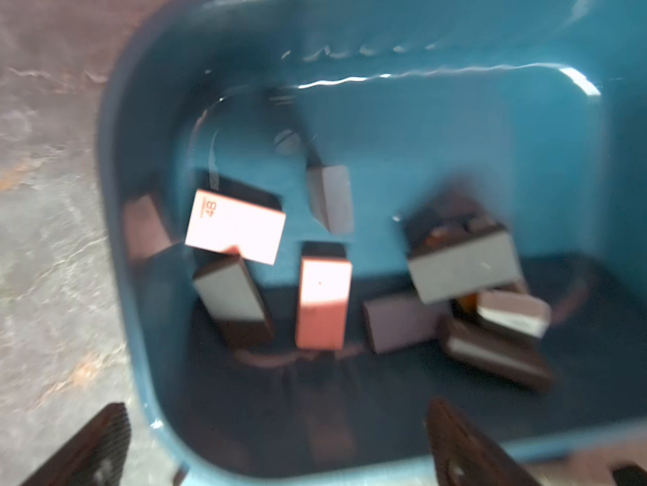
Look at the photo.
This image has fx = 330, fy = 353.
Prompt: Relative move from jaws to the eraser @ [233, 226] (cm)?
Response: Left: 2.1 cm, then up: 1.8 cm, then forward: 8.0 cm

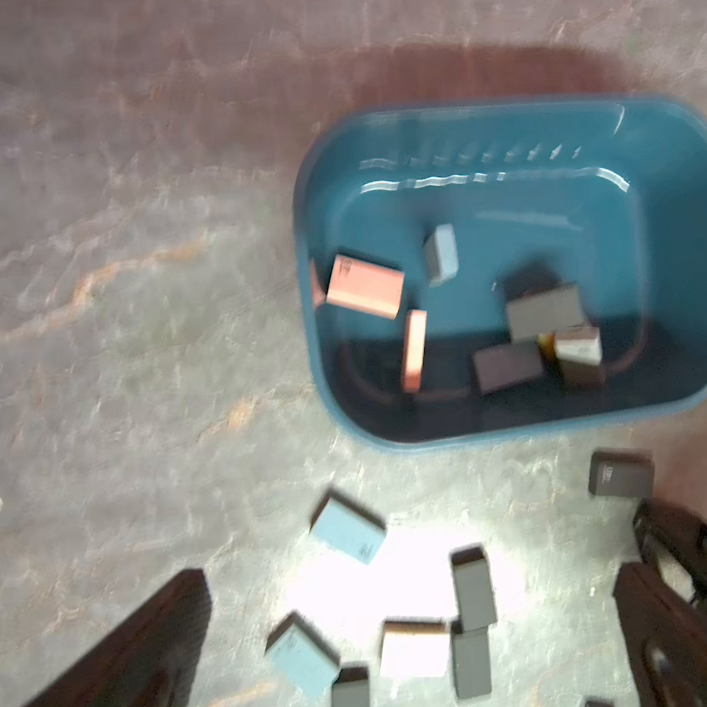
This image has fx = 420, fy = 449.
Prompt: Relative move from jaws to the pink eraser @ [364, 284] (cm)?
Response: Left: 2.9 cm, then up: 0.6 cm, then forward: 18.3 cm

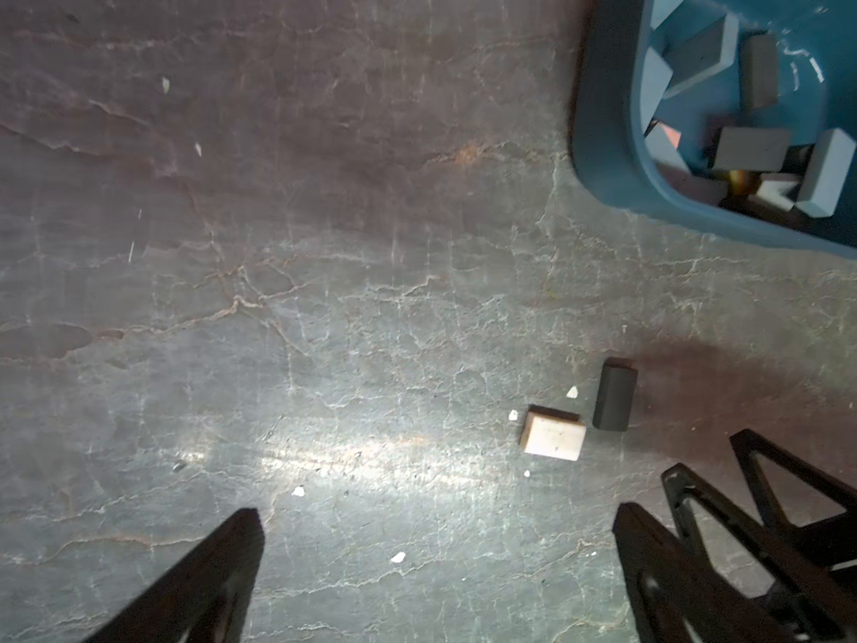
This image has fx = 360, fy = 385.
Prompt: Relative move from jaws to the blue-grey eraser @ [835, 146] (cm)?
Response: Right: 25.0 cm, then up: 7.7 cm, then forward: 18.5 cm

